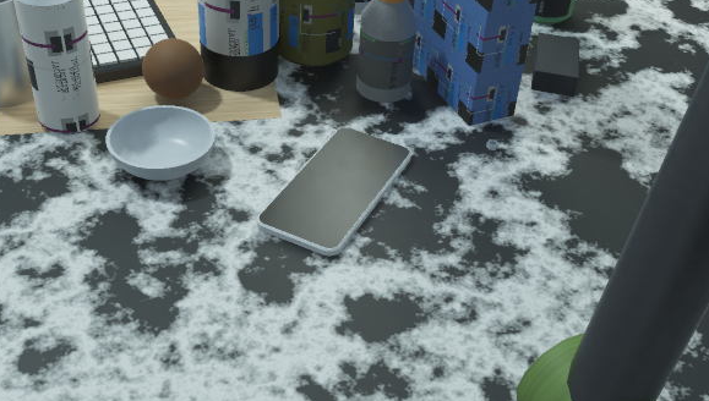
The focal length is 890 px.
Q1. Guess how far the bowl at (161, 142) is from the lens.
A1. About 79.8 cm from the camera.

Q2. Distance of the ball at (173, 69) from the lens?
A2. About 81.8 cm from the camera.

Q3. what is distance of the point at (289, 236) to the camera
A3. It's about 71.1 cm away.

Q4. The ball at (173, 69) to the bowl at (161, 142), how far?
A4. About 7.1 cm.

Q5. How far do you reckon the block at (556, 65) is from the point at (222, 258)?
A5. Close to 41.3 cm.

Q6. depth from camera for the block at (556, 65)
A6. 90.2 cm.

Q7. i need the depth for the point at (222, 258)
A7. Looks like 69.8 cm.

